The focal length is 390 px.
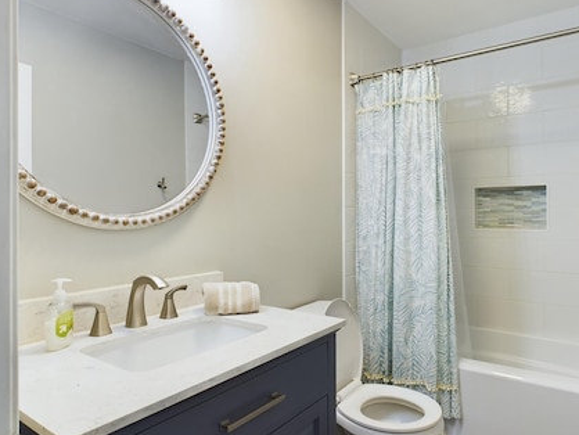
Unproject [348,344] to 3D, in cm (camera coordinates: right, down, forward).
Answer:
(28, 59, 177)

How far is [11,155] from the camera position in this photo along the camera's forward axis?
439mm

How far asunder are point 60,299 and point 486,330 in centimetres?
243

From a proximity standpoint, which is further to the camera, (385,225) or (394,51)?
(394,51)

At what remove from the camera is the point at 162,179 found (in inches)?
53.6

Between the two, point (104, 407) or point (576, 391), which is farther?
point (576, 391)

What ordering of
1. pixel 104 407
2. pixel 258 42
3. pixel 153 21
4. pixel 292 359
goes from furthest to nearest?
pixel 258 42
pixel 153 21
pixel 292 359
pixel 104 407

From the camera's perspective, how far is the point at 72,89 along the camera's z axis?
1.19 m

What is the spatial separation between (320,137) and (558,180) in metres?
1.48

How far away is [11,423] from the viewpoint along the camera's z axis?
1.44ft

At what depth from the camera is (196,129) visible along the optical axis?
1458mm

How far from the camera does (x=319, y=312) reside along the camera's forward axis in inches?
66.8

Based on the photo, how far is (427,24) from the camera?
2411mm

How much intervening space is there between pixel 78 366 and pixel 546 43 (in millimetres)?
2796

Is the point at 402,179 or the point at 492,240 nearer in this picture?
the point at 402,179

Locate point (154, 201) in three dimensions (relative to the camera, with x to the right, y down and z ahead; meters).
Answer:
(-0.44, -0.05, 1.34)

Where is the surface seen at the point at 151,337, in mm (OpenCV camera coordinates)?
(-389, 345, 1159)

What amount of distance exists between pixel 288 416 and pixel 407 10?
225cm

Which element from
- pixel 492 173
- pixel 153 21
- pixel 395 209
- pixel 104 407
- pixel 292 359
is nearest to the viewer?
pixel 104 407

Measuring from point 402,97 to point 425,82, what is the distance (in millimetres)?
137

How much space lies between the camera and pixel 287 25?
6.09ft

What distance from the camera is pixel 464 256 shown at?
8.47 feet

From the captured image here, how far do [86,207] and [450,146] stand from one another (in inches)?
90.0
